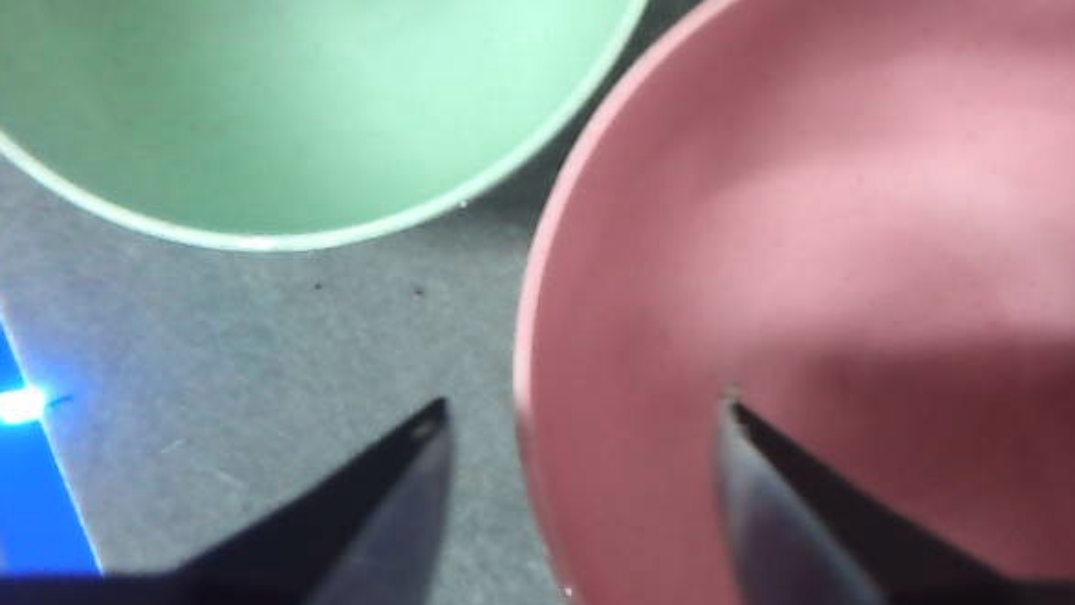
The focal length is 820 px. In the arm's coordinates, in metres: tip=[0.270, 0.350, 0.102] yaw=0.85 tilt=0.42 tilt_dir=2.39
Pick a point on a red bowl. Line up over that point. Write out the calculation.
Red bowl: at (861, 198)
Going straight down, the gripper lands at: (583, 407)
Gap right in the picture ≈ 0.069 m
Gap up in the picture ≈ 0.046 m
Picture right, in the arm's axes = (cos(yaw), sin(yaw)) = (cos(0.85), sin(0.85)) = (0.660, 0.751)
Picture up, in the arm's axes = (-sin(yaw), cos(yaw)) = (-0.751, 0.660)
Move = gap right × picture right + gap up × picture up = 0.069 × (0.660, 0.751) + 0.046 × (-0.751, 0.660) = (0.011, 0.082) m
Goal = tip + move = (0.270, 0.350) + (0.011, 0.082) = (0.281, 0.432) m
Distance to move = √(0.011² + 0.082²) = 0.083 m
Already lined up (within 0.02 m)? 0.083 ≥ 0.02, so no
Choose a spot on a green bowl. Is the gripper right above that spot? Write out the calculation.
Green bowl: at (281, 33)
Going straight down, the gripper lands at: (583, 407)
Gap right in the picture ≈ -0.077 m
Gap up in the picture ≈ 0.086 m
Picture right, in the arm's axes = (cos(yaw), sin(yaw)) = (cos(0.85), sin(0.85)) = (0.660, 0.751)
Picture up, in the arm's axes = (-sin(yaw), cos(yaw)) = (-0.751, 0.660)
Move = gap right × picture right + gap up × picture up = -0.077 × (0.660, 0.751) + 0.086 × (-0.751, 0.660) = (-0.115, -0.001) m
Goal = tip + move = (0.270, 0.350) + (-0.115, -0.001) = (0.155, 0.349) m
Distance to move = √((-0.115)² + (-0.001)²) = 0.115 m
Lined up (within 0.02 m)? 0.115 ≥ 0.02, so no
